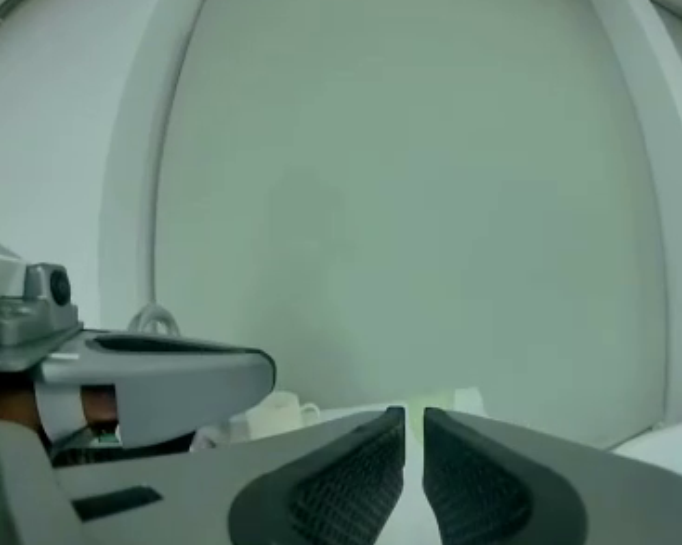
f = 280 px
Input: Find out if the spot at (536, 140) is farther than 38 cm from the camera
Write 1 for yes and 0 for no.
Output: 1
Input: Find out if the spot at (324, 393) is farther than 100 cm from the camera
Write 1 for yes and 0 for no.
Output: 0
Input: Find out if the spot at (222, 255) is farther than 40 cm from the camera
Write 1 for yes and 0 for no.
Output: 1
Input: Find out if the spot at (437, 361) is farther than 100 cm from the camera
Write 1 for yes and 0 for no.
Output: 0
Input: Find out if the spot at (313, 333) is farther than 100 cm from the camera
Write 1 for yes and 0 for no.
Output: 0
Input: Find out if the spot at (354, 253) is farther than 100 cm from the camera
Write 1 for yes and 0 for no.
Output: 0
